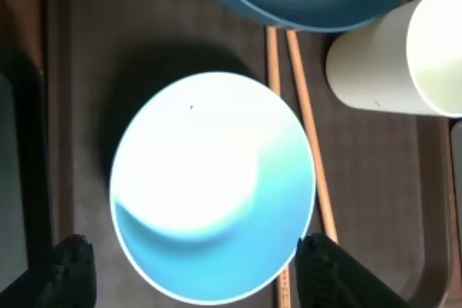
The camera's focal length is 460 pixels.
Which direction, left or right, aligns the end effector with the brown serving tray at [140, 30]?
left
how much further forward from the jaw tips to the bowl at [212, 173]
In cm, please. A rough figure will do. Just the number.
17
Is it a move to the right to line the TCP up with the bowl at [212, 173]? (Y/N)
Y
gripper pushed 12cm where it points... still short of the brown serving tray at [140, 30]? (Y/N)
Y
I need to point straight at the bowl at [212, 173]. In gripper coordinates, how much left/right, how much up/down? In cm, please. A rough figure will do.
1 right; 10 down
